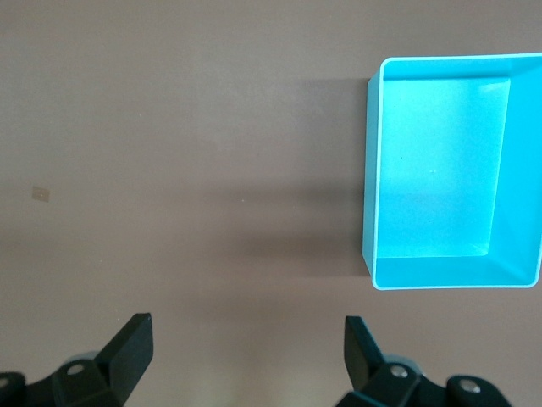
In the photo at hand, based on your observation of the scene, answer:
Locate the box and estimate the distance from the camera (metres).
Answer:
(373,170), 0.479 metres

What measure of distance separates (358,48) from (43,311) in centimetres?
72.5

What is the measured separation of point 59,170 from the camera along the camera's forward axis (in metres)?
0.56

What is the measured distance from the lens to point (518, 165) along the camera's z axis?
1.650 ft

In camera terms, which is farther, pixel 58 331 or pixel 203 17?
pixel 58 331

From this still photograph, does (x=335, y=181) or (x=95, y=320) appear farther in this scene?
(x=95, y=320)

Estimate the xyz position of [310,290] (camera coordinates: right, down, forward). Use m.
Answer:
(0.067, 0.154, 0.589)

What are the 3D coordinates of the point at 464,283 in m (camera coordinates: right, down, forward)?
(0.282, 0.116, 0.478)

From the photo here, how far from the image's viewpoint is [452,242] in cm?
56.5

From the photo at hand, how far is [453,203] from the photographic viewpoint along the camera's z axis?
1.814 feet

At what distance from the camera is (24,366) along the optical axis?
633 mm

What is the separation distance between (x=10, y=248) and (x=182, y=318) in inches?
13.12

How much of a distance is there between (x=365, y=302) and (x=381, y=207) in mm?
176

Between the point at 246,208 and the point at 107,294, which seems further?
the point at 107,294

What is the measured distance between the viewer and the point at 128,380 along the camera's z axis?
0.12m

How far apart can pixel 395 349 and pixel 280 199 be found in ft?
1.17

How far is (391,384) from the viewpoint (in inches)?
3.88

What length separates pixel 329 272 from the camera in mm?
581
